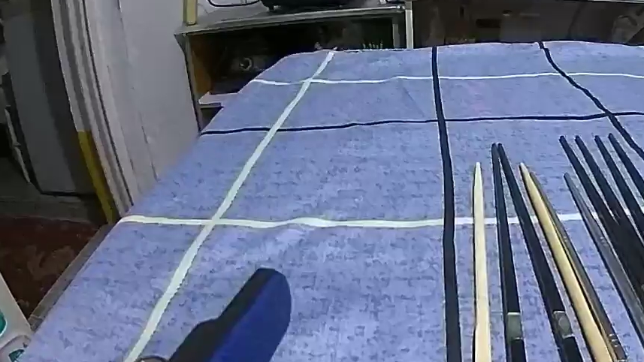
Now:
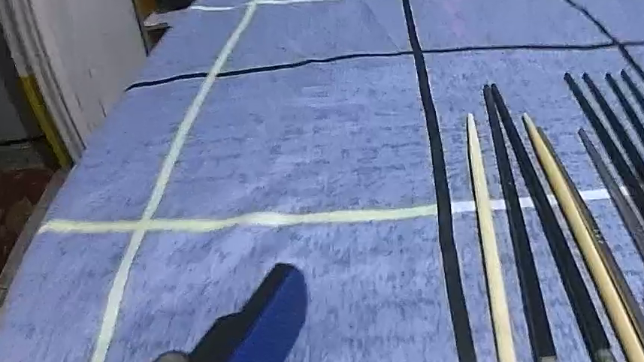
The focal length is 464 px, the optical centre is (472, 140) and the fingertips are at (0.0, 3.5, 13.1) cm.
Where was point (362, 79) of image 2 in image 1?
[396, 138]
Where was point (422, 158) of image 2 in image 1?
[437, 191]
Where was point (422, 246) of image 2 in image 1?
[429, 244]
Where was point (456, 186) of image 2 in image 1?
[460, 208]
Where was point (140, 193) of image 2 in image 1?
[211, 202]
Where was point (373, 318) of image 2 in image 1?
[385, 285]
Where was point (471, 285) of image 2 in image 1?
[462, 269]
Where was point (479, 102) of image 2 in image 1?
[487, 156]
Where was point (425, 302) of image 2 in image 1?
[426, 277]
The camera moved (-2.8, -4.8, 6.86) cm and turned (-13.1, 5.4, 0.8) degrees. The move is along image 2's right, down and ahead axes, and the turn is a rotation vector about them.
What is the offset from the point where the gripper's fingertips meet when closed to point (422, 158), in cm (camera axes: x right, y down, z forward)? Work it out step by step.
In image 1: (437, 191)
Lens distortion: small
Corrected for the turn = (437, 191) rotated by (13.1, -5.4, -0.8) degrees = (392, 85)
Disparity in y = 85 - 158 = -73 px
Pixels from centre = 85 - 140 = -55 px
Depth = (focal length * move down - pixels from centre * move ahead) / disparity = (464 * (-4.8) - (-55) * 6.86) / (-73) = (-2227.2 - (-377.3)) / (-73) = -1849.9 / (-73) = 25.3 cm
Right of the camera = (x - centre x) * depth / focal length = (422 - 472) * 25.3 / 464 = -2.7 cm
Down from the camera = (y - centre y) * depth / focal length = (158 - 140) * 25.3 / 464 = 1.0 cm
Offset = (right, down, depth) - fingertips = (-2.7, 1.0, 25.3) - (0.0, 3.5, 13.1) = (-2.7, -2.5, 12.2) cm
Between the fingers? no
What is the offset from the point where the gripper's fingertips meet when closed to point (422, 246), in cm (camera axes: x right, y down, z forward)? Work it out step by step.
In image 1: (429, 244)
Lens distortion: small
Corrected for the turn = (429, 244) rotated by (13.1, -5.4, -0.8) degrees = (387, 138)
Disparity in y = 138 - 246 = -108 px
Pixels from centre = 138 - 140 = -2 px
Depth = (focal length * move down - pixels from centre * move ahead) / disparity = (464 * (-4.8) - (-2) * 6.86) / (-108) = (-2227.2 - (-13.72)) / (-108) = -2213.48 / (-108) = 20.5 cm
Right of the camera = (x - centre x) * depth / focal length = (422 - 472) * 20.5 / 464 = -2.2 cm
Down from the camera = (y - centre y) * depth / focal length = (246 - 140) * 20.5 / 464 = 4.7 cm
Offset = (right, down, depth) - fingertips = (-2.2, 4.7, 20.5) - (0.0, 3.5, 13.1) = (-2.2, 1.2, 7.4) cm
Between the fingers? no
